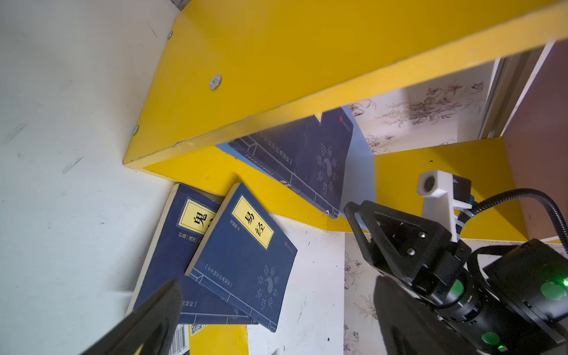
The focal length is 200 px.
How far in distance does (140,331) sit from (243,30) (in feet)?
0.52

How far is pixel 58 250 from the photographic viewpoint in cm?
16.2

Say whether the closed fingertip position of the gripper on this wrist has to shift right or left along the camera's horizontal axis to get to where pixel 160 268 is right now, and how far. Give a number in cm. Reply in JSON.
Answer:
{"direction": "left", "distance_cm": 11.9}

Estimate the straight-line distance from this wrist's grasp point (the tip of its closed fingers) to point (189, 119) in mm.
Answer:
119

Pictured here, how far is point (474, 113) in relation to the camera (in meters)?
0.45

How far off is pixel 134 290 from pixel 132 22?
264 mm

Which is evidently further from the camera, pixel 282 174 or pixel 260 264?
pixel 260 264

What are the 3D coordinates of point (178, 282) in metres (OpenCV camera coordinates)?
(-0.047, 0.046, 0.091)

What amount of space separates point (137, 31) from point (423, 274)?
0.40 meters

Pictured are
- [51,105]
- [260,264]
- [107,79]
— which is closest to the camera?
[51,105]

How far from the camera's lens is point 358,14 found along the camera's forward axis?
79mm

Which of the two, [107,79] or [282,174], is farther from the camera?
[107,79]

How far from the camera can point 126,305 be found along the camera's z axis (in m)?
0.20

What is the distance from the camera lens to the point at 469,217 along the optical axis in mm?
235

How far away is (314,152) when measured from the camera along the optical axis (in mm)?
220

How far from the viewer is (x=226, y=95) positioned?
0.12 meters

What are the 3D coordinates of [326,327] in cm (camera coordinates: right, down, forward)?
(12.7, 38.9, 54.1)

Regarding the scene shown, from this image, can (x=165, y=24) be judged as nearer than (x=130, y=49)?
No

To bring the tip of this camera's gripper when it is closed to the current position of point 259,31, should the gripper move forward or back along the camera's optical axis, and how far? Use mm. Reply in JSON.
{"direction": "forward", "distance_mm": 28}

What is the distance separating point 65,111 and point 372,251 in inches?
13.72

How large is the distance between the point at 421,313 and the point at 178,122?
0.567ft

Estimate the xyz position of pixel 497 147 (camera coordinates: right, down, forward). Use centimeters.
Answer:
(45.7, -5.4, 41.8)

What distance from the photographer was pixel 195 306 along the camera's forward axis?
222mm

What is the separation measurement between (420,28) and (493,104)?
44.4cm

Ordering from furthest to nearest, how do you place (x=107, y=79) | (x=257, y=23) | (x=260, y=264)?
1. (x=260, y=264)
2. (x=107, y=79)
3. (x=257, y=23)

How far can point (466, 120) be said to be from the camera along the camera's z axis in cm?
47.6

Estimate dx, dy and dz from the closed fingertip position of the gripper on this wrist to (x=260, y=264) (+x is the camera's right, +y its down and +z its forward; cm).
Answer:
(-2.9, 7.9, 21.6)
